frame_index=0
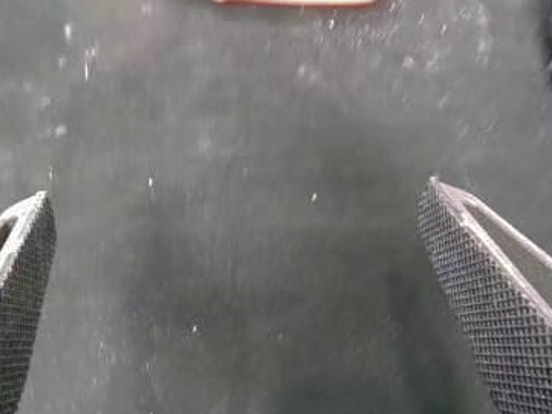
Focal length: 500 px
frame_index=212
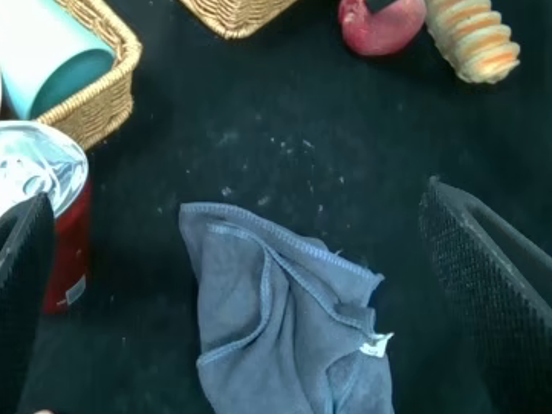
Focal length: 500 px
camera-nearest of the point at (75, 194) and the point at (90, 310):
the point at (75, 194)
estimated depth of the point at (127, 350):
31 centimetres
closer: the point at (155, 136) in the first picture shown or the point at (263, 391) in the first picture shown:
the point at (263, 391) in the first picture shown
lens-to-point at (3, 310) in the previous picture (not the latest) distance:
8 centimetres
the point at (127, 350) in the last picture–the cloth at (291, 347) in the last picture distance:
11 centimetres
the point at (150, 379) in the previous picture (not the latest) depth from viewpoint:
18 centimetres
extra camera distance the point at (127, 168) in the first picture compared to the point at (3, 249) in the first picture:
12 centimetres
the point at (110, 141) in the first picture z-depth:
22 centimetres
